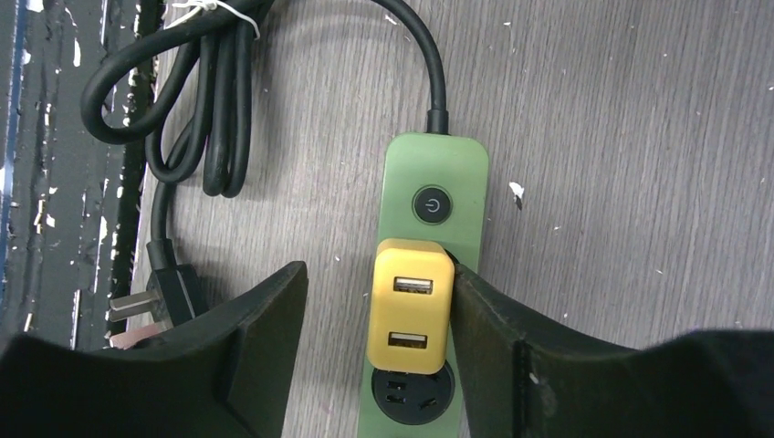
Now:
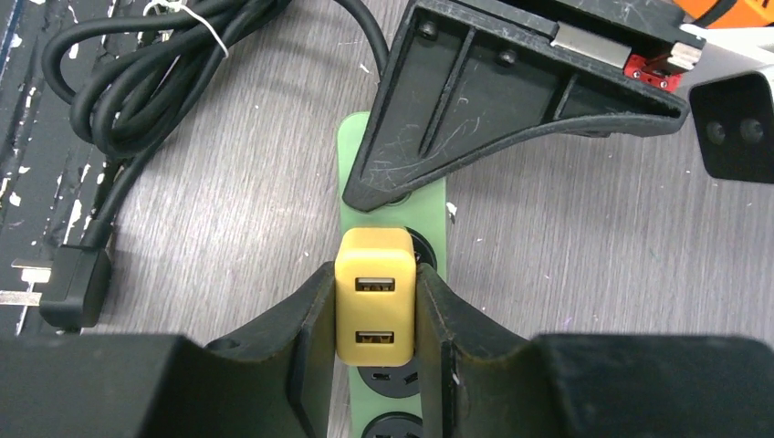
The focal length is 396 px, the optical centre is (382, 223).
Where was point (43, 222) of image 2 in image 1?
[76, 241]
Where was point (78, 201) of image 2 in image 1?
[103, 217]
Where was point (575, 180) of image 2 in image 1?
[707, 131]
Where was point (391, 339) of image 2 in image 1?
moved
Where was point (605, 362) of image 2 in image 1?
on the gripper
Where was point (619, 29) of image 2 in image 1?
out of view
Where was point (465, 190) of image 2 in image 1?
[536, 164]
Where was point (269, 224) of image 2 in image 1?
[292, 228]
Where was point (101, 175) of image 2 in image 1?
[120, 188]
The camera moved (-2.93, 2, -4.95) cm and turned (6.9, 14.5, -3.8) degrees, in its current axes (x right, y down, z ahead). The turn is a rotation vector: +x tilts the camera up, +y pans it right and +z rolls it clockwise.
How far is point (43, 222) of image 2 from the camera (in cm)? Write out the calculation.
In image 1: (76, 241)
Lens distortion: small
Without the rotation = (76, 241) rotated by (-6.9, -14.5, 3.8) degrees = (-137, 271)
Parallax in x = -137 - 43 = -180 px
Pixels from centre = -137 - 382 = -519 px
Depth = (focal length · move right - pixels from centre · move ahead) / parallax = (396 · (-2.93) - (-519) · (-4.95)) / (-180) = (-1160.28 - 2569.05) / (-180) = -3729.33 / (-180) = 20.7 cm
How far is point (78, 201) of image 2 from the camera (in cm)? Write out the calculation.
In image 1: (103, 217)
Lens distortion: small
Without the rotation = (103, 217) rotated by (-6.9, -14.5, 3.8) degrees = (-86, 242)
Parallax in x = -86 - 78 = -164 px
Pixels from centre = -86 - 382 = -468 px
Depth = (focal length · move right - pixels from centre · move ahead) / parallax = (396 · (-2.93) - (-468) · (-4.95)) / (-164) = (-1160.28 - 2316.6) / (-164) = -3476.88 / (-164) = 21.2 cm
